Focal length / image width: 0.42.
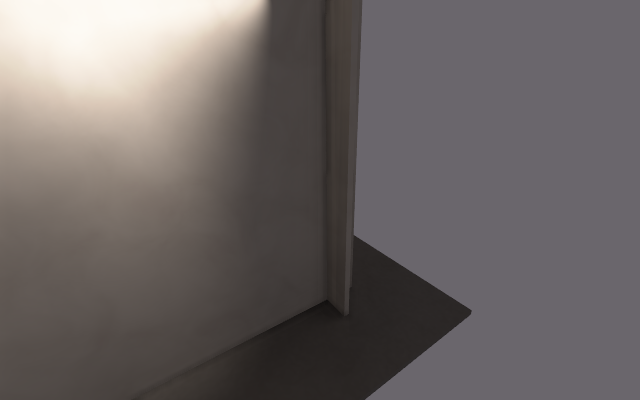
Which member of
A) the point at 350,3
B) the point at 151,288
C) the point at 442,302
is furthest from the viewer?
the point at 442,302

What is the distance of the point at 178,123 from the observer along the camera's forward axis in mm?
1494

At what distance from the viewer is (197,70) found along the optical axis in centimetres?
146.4

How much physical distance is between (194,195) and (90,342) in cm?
100.8

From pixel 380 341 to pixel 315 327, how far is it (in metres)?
0.537

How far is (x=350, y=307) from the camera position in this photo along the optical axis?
257.4 centimetres

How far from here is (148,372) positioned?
186.7cm

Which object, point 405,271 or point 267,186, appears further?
point 405,271

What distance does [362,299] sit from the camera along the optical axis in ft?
8.738

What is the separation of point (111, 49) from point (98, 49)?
0.155 ft

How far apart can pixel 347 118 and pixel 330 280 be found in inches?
56.61

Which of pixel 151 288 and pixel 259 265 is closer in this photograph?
pixel 151 288

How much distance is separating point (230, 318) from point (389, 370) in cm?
121.4

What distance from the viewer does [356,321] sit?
2426 mm

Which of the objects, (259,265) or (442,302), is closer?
(259,265)

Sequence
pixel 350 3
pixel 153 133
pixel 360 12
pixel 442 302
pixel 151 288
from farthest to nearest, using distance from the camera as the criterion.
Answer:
pixel 442 302
pixel 360 12
pixel 151 288
pixel 350 3
pixel 153 133

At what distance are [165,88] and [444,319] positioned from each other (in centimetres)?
263.8

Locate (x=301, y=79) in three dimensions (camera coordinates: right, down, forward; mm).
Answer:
(-118, -770, 1805)

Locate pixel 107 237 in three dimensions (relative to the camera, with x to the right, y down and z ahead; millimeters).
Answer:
(-1114, 197, 1480)

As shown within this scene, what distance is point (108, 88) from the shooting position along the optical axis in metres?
1.289

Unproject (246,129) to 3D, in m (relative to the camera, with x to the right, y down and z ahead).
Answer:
(-0.445, -0.427, 1.709)

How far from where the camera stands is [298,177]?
203.6cm

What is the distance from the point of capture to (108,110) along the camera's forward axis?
1314 mm
